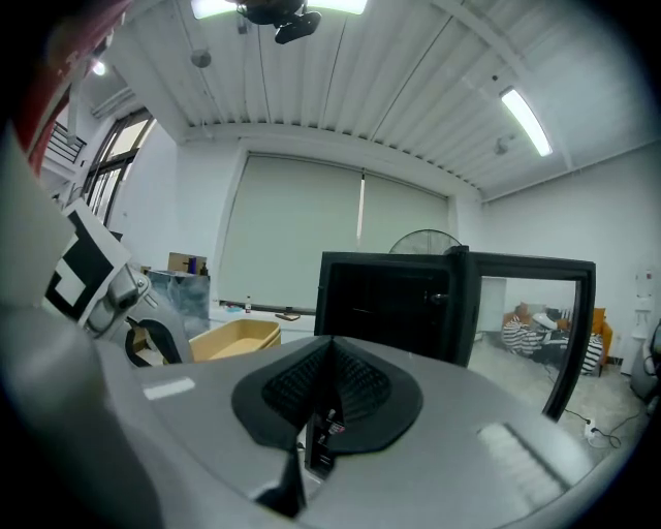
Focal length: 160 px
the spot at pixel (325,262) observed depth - 1.6 feet
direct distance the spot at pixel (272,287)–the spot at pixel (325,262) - 5.2 feet
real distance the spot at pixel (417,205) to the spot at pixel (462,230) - 3.2 feet
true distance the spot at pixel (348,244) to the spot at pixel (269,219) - 3.6 feet
